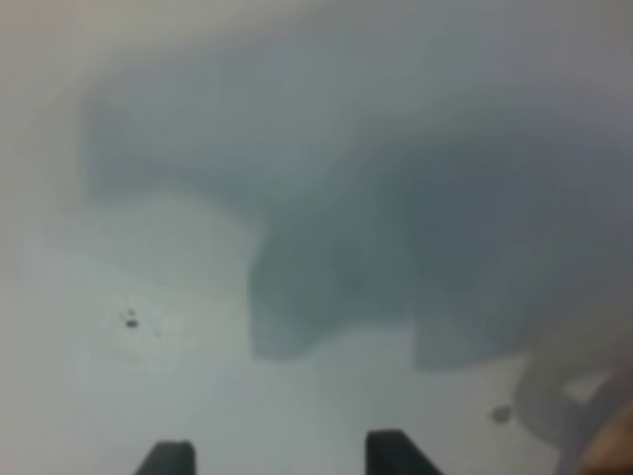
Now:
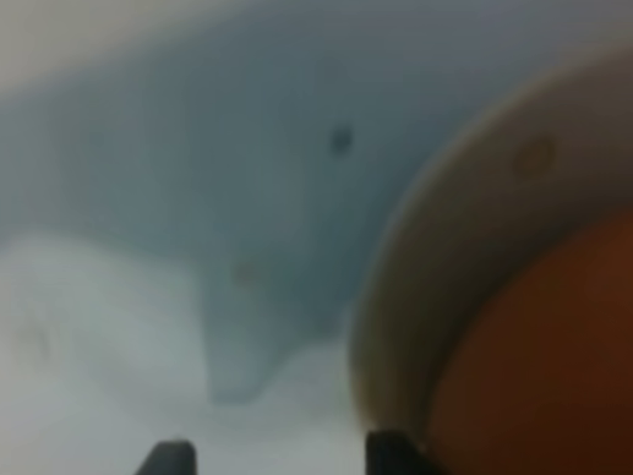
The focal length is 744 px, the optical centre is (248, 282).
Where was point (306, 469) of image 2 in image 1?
out of view
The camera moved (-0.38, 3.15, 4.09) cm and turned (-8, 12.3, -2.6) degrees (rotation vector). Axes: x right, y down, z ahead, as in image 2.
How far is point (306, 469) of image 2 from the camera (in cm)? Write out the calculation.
Same point in image 1: out of view, so can't triangulate
Depth ~ 15.8 cm
